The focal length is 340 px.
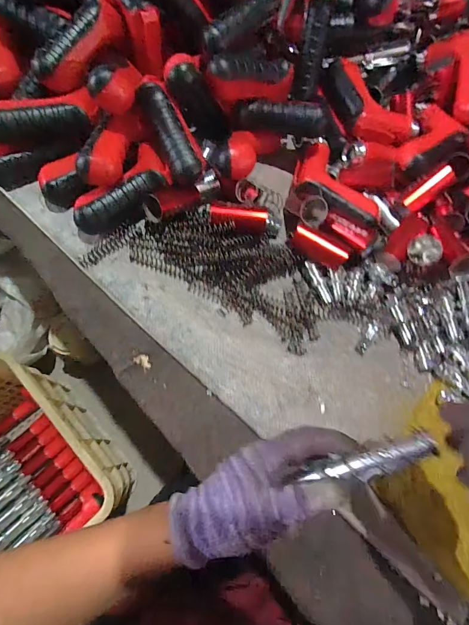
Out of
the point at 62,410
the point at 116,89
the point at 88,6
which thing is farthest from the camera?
the point at 62,410

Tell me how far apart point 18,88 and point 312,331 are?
0.44 metres

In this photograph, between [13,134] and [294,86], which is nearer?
[13,134]

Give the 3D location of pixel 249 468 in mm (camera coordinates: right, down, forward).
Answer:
(11, 111, 244)

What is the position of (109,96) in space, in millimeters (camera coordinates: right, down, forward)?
(-122, -210, 331)

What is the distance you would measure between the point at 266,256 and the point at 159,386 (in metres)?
0.19

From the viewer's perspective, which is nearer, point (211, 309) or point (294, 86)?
point (211, 309)

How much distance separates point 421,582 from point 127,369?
332 millimetres

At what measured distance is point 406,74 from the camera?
49.9 cm

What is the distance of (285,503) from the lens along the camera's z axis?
22.9cm

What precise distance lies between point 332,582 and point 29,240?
1.491 feet

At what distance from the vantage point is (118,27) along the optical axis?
382 mm

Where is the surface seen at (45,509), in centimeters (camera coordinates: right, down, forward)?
(-40.7, 42.5, 73.0)

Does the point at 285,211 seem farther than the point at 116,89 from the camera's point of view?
Yes

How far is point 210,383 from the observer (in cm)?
34.2

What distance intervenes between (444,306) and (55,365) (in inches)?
33.69

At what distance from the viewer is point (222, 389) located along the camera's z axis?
34.2cm

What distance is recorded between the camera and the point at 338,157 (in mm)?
447

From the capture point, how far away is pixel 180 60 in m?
0.36

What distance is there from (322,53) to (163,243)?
0.32m

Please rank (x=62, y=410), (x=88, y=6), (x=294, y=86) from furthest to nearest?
1. (x=62, y=410)
2. (x=294, y=86)
3. (x=88, y=6)

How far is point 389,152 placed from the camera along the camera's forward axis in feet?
1.38

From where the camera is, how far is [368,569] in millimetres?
308
